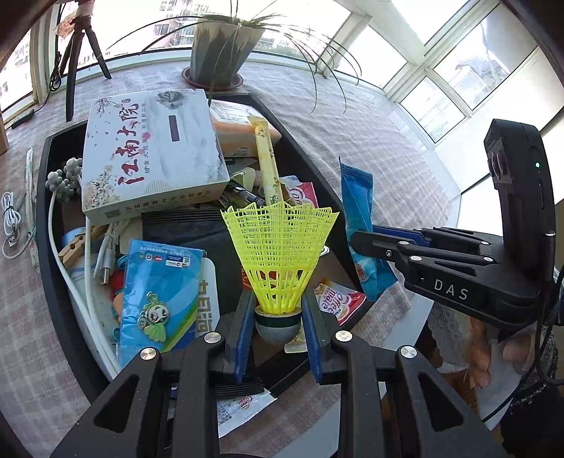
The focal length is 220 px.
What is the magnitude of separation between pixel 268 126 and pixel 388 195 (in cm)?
30.7

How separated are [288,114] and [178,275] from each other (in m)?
0.378

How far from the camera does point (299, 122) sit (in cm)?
38.3

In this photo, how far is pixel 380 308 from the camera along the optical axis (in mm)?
275

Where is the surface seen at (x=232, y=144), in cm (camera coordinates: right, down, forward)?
(-5.4, -10.9, 23.6)

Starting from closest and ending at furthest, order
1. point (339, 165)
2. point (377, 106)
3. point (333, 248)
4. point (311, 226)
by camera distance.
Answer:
1. point (311, 226)
2. point (333, 248)
3. point (339, 165)
4. point (377, 106)

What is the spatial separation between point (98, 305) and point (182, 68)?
1.589 feet

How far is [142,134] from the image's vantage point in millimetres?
138

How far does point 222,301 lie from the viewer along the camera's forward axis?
0.493 feet

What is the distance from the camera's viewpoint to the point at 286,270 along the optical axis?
0.110m

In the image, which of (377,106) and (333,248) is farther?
(377,106)

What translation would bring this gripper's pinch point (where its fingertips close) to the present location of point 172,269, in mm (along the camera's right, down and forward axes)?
(-74, -12, 7)

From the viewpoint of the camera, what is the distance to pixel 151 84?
282mm

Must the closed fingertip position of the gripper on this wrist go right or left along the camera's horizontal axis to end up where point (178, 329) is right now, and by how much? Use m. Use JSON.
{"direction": "left", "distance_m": 0.069}

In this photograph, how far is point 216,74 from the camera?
0.310m

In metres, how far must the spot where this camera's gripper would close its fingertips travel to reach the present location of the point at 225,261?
0.053

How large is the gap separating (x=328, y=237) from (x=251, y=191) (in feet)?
0.362

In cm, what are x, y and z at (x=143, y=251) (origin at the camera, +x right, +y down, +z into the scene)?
(-9.6, 1.0, 13.2)

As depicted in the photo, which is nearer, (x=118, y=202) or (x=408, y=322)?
(x=118, y=202)

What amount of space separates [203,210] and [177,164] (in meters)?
0.044

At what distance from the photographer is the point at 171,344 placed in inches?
4.83

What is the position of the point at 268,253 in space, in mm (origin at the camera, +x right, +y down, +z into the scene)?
(-6, 8, 111)

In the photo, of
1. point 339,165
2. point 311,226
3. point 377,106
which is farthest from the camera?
point 377,106

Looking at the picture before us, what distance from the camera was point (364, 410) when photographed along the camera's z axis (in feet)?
0.136

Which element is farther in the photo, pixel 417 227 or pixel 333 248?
pixel 417 227

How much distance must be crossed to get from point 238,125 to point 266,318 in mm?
212

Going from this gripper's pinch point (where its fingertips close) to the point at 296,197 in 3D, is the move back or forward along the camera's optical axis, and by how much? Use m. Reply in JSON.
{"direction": "forward", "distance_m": 0.115}
